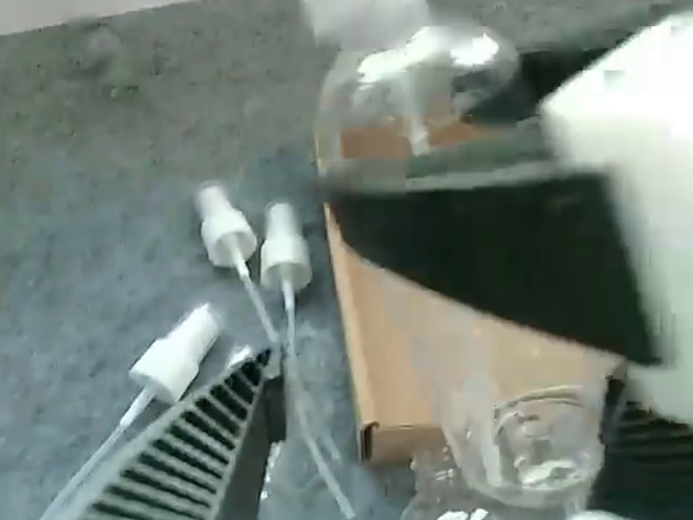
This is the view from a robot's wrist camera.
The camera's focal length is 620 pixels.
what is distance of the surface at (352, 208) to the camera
0.093 metres

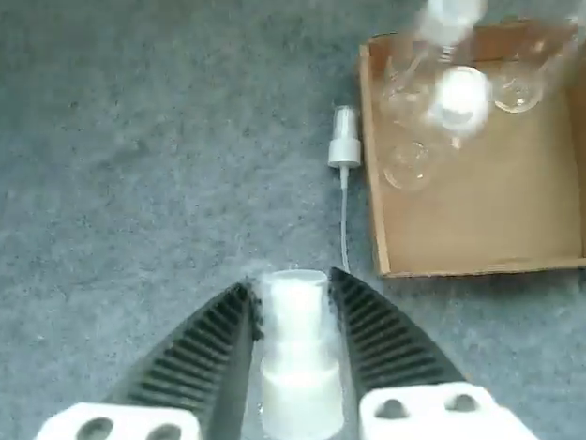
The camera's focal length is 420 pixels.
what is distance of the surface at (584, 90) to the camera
0.280 metres

